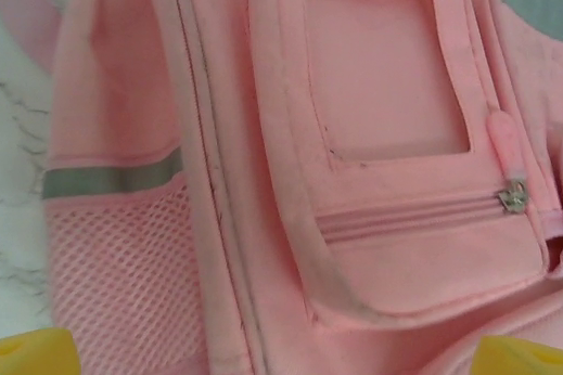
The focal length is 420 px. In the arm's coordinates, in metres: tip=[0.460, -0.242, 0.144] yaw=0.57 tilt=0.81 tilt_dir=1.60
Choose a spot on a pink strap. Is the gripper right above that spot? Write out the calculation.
Pink strap: pixel (29, 16)
Spot straight below the gripper: (215, 339)
Offset right in the picture ≈ -0.065 m
Offset up in the picture ≈ 0.140 m
Picture right, in the arm's axes = (cos(yaw), sin(yaw)) = (cos(0.57), sin(0.57)) = (0.842, 0.540)
Picture up, in the arm's axes = (-sin(yaw), cos(yaw)) = (-0.540, 0.842)
Move = offset right * picture right + offset up * picture up = -0.065 * (0.842, 0.540) + 0.140 * (-0.540, 0.842) = (-0.130, 0.083) m
Goal = tip + move = (0.460, -0.242) + (-0.130, 0.083) = (0.330, -0.159) m
Distance to move = sqrt((-0.130)^2 + 0.083^2) = 0.154 m
Lined up (within 0.02 m)? 0.154 >= 0.02, so no
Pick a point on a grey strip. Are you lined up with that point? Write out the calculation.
Grey strip: pixel (71, 181)
Spot straight below the gripper: (215, 339)
Offset right in the picture ≈ -0.043 m
Offset up in the picture ≈ 0.050 m
Picture right, in the arm's axes = (cos(yaw), sin(yaw)) = (cos(0.57), sin(0.57)) = (0.842, 0.540)
Picture up, in the arm's axes = (-sin(yaw), cos(yaw)) = (-0.540, 0.842)
Move = offset right * picture right + offset up * picture up = -0.043 * (0.842, 0.540) + 0.050 * (-0.540, 0.842) = (-0.063, 0.019) m
Goal = tip + move = (0.460, -0.242) + (-0.063, 0.019) = (0.397, -0.223) m
Distance to move = sqrt((-0.063)^2 + 0.019^2) = 0.066 m
Lined up (within 0.02 m)? 0.066 >= 0.02, so no
